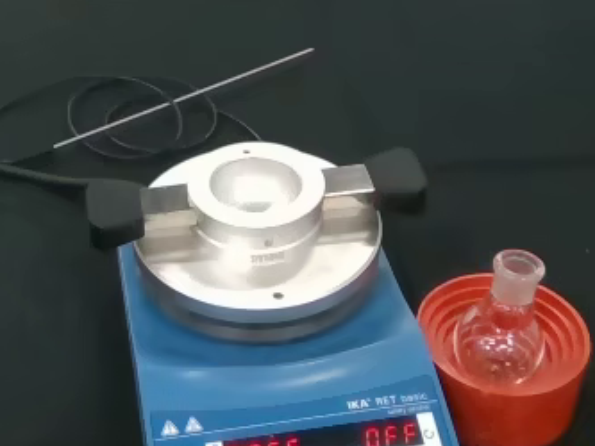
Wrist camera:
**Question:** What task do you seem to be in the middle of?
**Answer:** Probably setting up to heat a flask

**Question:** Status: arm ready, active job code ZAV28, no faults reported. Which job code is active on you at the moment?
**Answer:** The active job code is ZAV28.

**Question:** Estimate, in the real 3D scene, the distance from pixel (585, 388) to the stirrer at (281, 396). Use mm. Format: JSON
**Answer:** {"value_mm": 198}

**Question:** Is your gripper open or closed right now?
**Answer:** I can't tell, because my gripper isn't visible in this view.

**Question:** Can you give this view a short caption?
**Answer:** Lab hotplate beside a glass flask

